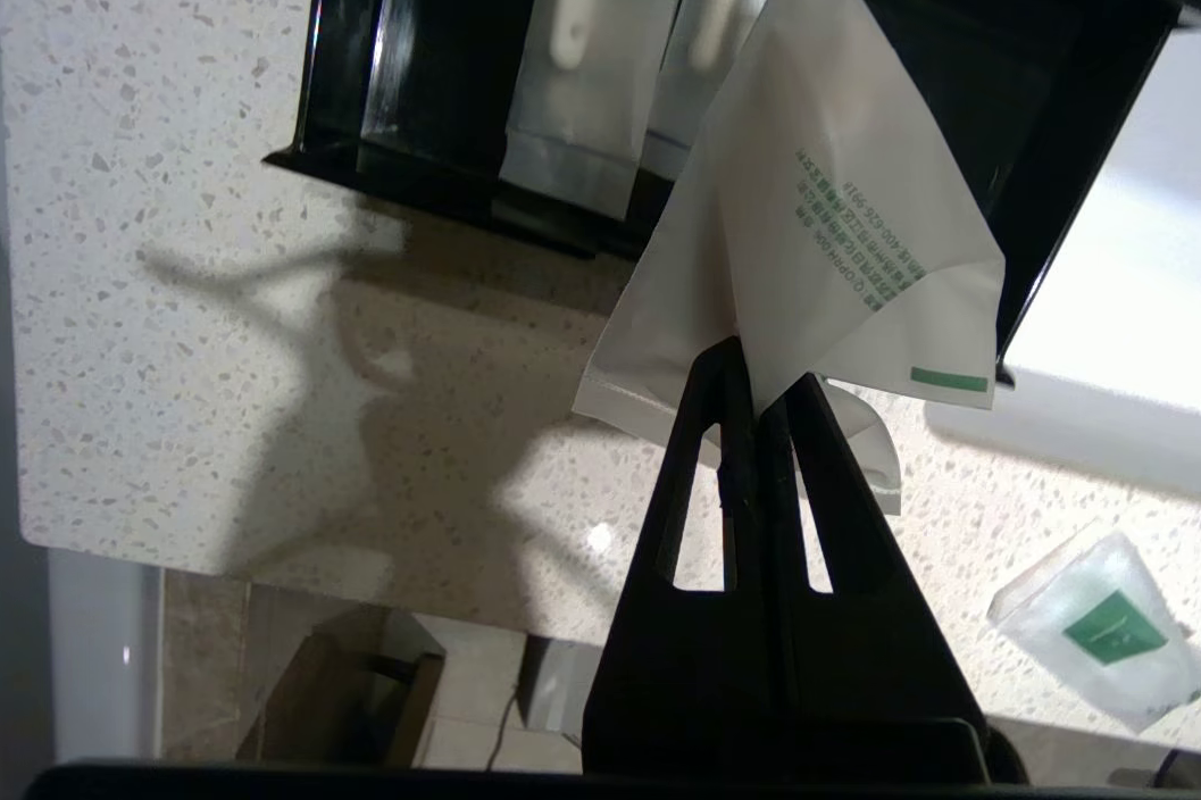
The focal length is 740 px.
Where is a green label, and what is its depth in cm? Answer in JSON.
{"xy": [1112, 631], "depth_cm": 30.9}
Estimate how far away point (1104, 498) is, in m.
0.310
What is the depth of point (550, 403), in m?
0.275
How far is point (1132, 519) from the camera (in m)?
0.315
